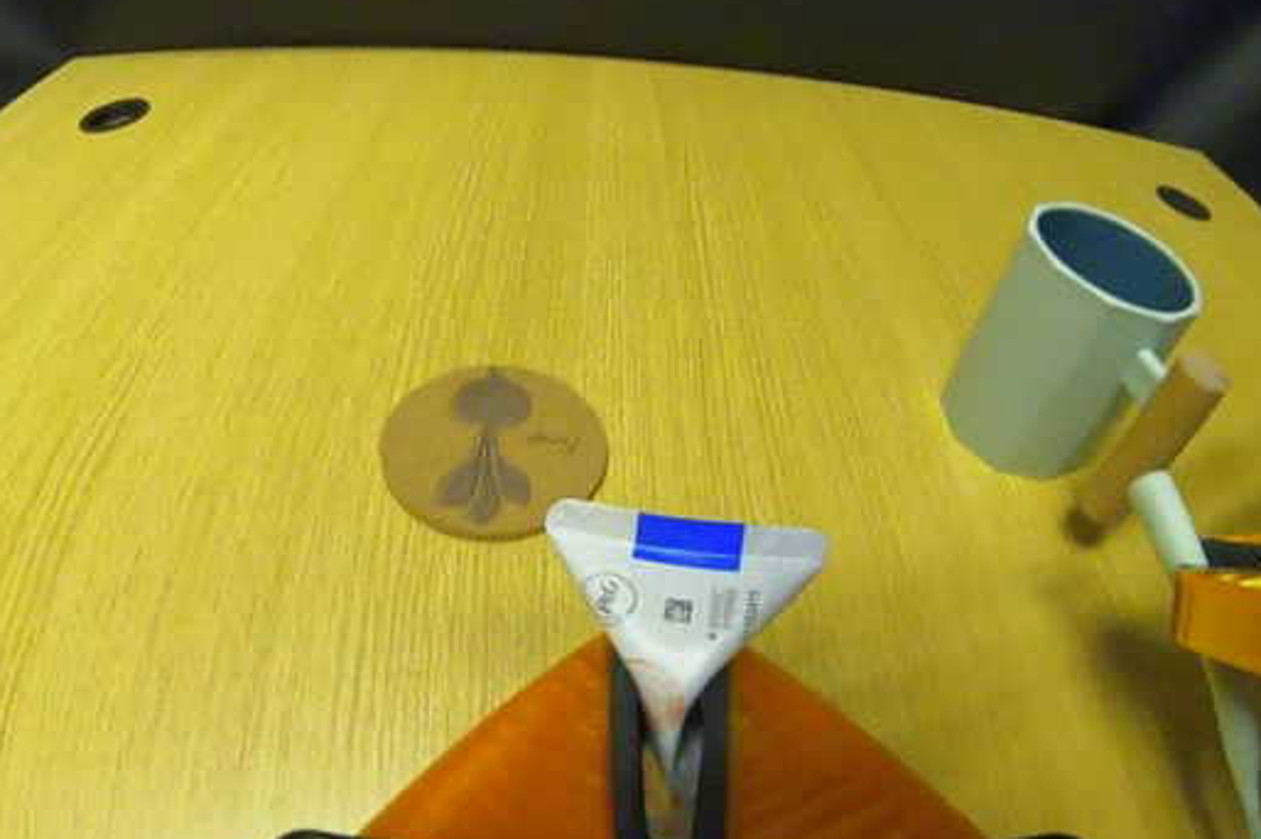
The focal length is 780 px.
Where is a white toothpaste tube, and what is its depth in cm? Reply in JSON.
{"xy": [690, 585], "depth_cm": 12.8}
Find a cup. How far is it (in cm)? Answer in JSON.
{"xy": [1070, 359], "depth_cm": 25.3}
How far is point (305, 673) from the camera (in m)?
0.20
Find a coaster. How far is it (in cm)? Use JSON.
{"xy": [494, 445], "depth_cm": 27.9}
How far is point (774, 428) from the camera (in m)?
0.31
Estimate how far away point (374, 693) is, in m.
0.20
